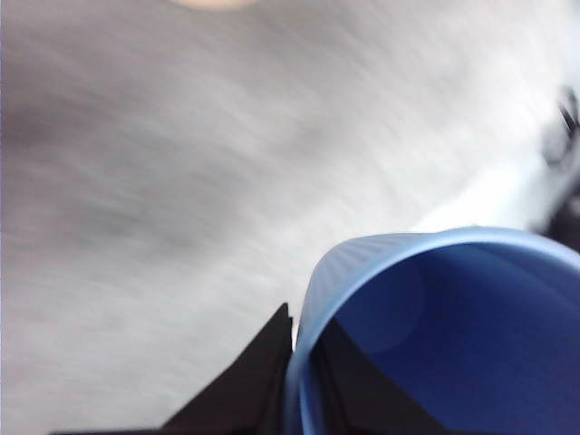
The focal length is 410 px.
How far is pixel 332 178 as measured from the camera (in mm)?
314

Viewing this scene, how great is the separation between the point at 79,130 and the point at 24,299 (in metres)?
0.076

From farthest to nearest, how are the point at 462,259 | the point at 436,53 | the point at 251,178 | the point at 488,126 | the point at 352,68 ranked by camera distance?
the point at 488,126 → the point at 436,53 → the point at 352,68 → the point at 251,178 → the point at 462,259

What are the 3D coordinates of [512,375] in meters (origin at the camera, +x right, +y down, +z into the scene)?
(0.073, 0.055, 0.144)

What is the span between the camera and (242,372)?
8.4 cm

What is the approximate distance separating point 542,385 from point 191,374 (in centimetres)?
18.2

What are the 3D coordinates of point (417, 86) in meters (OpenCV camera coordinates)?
(0.109, -0.123, 0.389)

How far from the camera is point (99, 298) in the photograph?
198 mm

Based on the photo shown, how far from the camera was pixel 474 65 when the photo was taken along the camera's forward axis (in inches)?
18.66

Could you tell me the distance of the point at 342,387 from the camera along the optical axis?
0.078m

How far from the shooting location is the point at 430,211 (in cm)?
44.0

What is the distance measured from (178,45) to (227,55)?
0.031m

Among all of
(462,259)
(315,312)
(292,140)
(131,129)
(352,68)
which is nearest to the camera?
(315,312)

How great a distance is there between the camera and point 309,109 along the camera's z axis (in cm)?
28.7

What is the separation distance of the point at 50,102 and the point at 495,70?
505 millimetres

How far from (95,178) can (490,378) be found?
0.603 ft

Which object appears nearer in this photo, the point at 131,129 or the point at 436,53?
the point at 131,129

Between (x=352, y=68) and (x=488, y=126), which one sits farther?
(x=488, y=126)

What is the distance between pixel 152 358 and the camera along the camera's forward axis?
222 millimetres

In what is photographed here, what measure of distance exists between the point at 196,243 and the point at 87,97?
9.1 cm

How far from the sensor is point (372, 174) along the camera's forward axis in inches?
13.87

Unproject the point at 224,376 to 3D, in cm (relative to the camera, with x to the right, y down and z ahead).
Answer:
(-1.5, 3.2, 8.2)

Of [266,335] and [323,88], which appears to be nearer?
[266,335]
